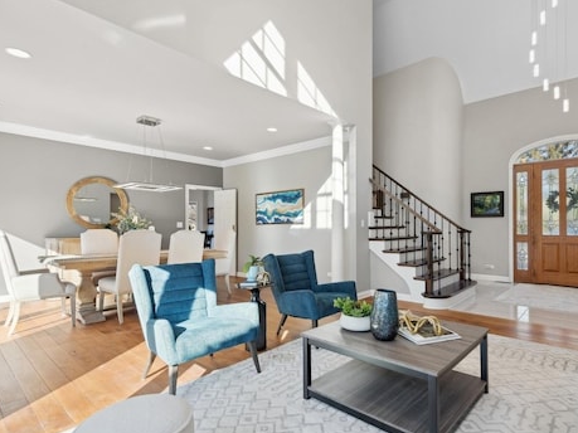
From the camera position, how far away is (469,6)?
552 cm

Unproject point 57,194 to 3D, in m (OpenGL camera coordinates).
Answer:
(-3.83, 0.36, -5.99)

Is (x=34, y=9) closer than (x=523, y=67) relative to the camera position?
Yes

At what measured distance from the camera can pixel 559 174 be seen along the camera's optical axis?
565 centimetres

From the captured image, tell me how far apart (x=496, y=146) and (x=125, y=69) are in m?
6.39

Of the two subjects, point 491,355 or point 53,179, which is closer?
point 491,355

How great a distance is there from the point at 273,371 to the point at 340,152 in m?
3.45

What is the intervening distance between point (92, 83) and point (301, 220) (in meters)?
3.87

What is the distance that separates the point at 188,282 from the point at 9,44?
8.43 feet

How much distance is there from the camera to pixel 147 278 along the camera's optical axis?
263 centimetres

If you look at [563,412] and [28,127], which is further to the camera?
[28,127]

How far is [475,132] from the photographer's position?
21.8 feet

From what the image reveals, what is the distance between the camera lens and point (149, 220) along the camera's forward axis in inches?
273

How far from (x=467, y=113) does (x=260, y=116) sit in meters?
4.60

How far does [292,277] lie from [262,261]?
1.47ft

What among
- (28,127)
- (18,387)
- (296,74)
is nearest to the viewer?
(18,387)

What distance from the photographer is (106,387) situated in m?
2.57

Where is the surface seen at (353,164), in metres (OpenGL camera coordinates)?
(1.02, 0.81, -5.19)

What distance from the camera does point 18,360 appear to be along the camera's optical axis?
10.2 feet

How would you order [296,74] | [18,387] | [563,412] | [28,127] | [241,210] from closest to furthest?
1. [563,412]
2. [18,387]
3. [296,74]
4. [28,127]
5. [241,210]

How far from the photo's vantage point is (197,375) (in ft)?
8.89

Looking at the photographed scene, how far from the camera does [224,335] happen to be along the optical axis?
2.46m

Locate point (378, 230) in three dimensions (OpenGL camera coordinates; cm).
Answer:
(160, -26, -580)
